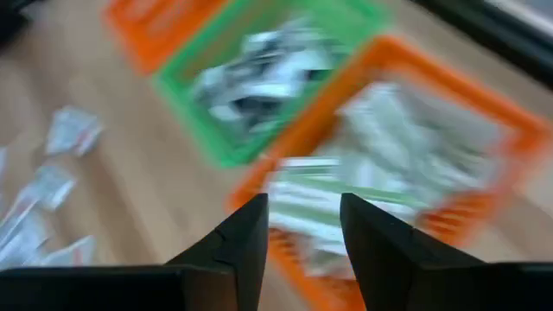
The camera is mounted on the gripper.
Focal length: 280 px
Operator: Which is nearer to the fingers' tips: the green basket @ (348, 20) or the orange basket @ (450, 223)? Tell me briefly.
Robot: Should be the orange basket.
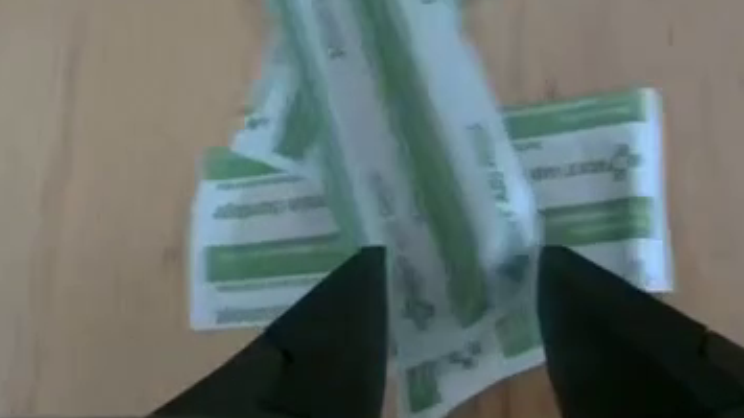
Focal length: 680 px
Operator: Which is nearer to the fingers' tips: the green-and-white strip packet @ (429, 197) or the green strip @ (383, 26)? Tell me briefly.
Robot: Should be the green-and-white strip packet.
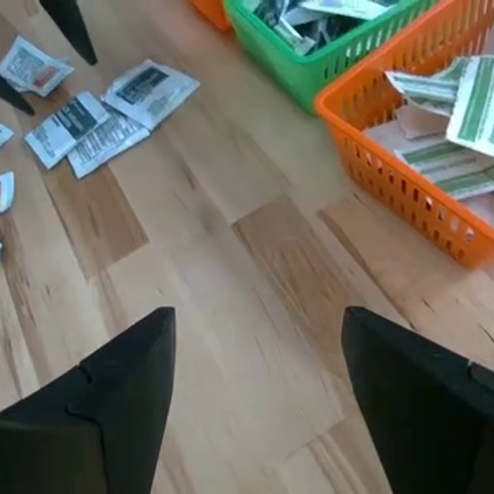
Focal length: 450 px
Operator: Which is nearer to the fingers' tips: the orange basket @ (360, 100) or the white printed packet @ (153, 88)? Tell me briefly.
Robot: Should be the orange basket.
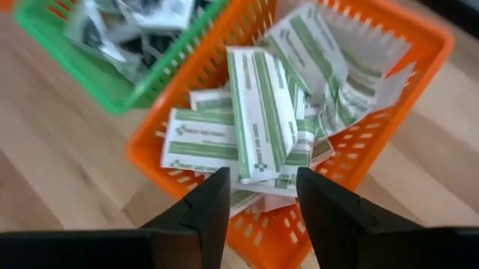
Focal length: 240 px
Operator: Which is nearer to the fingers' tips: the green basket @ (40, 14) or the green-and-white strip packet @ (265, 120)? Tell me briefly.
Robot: Should be the green-and-white strip packet.
